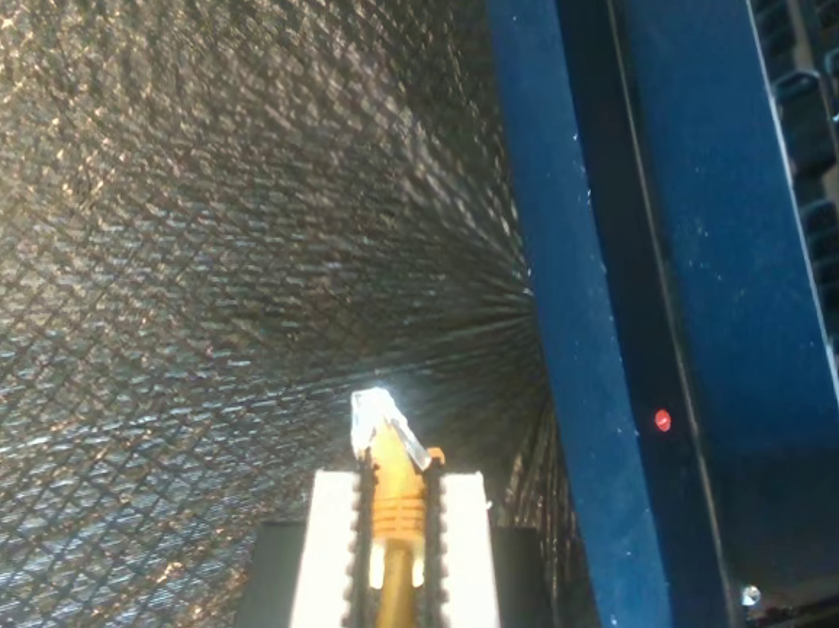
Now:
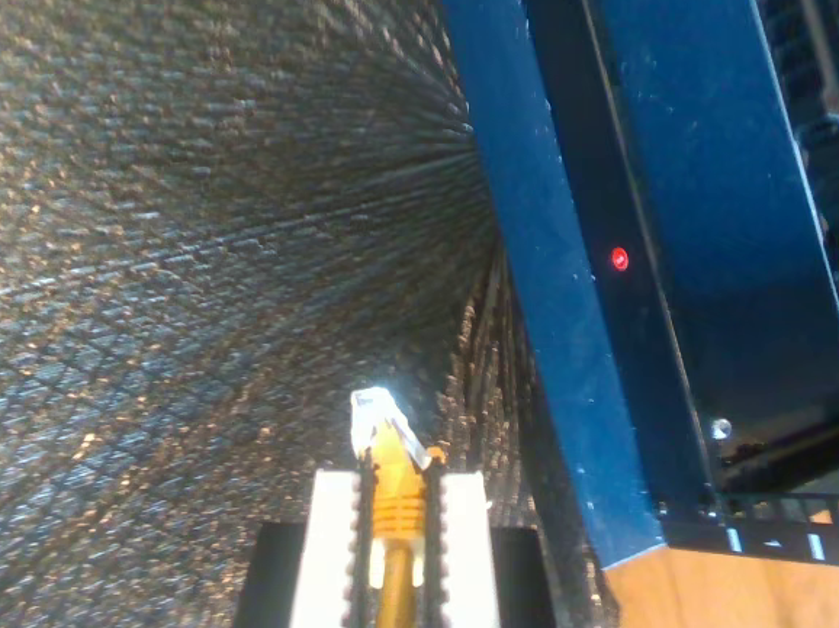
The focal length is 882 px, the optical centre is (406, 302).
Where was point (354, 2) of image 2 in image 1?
[435, 179]
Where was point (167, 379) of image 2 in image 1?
[243, 513]
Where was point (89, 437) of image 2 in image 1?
[172, 563]
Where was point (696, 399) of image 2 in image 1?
[728, 564]
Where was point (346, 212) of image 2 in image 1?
[412, 367]
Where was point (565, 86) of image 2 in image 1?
[620, 254]
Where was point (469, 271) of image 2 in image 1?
[520, 427]
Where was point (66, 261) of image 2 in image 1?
[168, 402]
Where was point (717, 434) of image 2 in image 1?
[747, 601]
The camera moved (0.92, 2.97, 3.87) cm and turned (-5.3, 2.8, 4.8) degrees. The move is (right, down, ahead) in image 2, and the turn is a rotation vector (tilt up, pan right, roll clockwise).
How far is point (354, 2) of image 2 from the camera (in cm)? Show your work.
Same point in image 1: (435, 179)
Lens distortion: small
Corrected for the turn = (435, 179) rotated by (5.3, -2.8, -4.8) degrees = (378, 94)
Shift in y = 94 - 2 = 92 px
Pixels from centre = 94 - 302 = -208 px
Depth = (focal length × move down - pixels from centre × move ahead) / shift = (882 × 2.97 - (-208) × 3.87) / 92 = (2619.54 - (-804.96)) / 92 = 3424.5 / 92 = 37.2 cm
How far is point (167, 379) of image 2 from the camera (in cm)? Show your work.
Same point in image 1: (243, 513)
Lens distortion: small
Corrected for the turn = (243, 513) rotated by (5.3, -2.8, -4.8) degrees = (216, 445)
Shift in y = 445 - 379 = 66 px
Pixels from centre = 445 - 302 = 143 px
Depth = (focal length × move down - pixels from centre × move ahead) / shift = (882 × 2.97 - 143 × 3.87) / 66 = (2619.54 - 553.41) / 66 = 2066.13 / 66 = 31.3 cm
